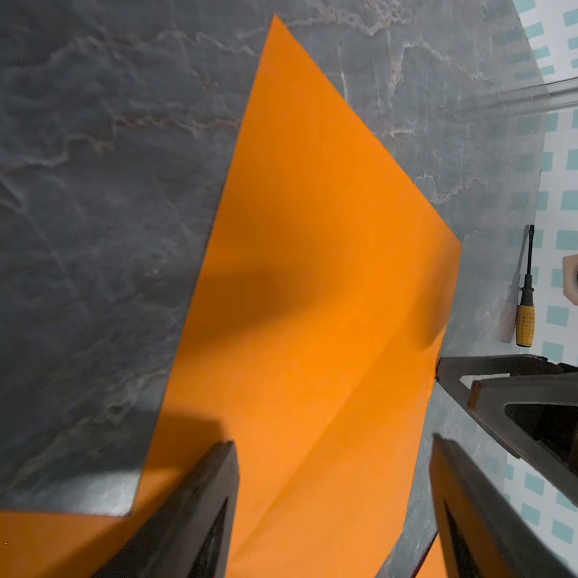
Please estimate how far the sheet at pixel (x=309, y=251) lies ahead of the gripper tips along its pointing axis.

Still 4.5 centimeters.

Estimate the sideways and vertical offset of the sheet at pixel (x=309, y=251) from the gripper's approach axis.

Go 0.6 centimeters left and 4.5 centimeters up.

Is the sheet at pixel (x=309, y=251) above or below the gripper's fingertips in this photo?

In the photo, the sheet at pixel (x=309, y=251) is above the gripper's fingertips.

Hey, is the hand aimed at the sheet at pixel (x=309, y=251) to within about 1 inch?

no

